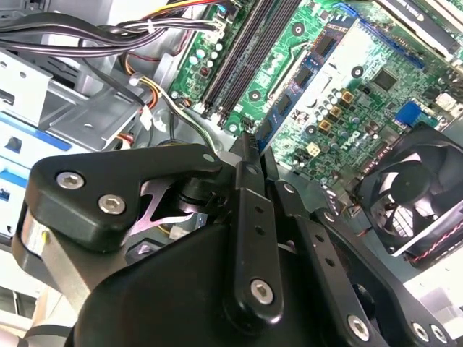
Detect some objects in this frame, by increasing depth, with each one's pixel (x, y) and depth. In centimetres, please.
black cable bundle: [126, 36]; 22.5 cm
black cooling fan: [412, 198]; 23.3 cm
green motherboard: [347, 121]; 31.4 cm

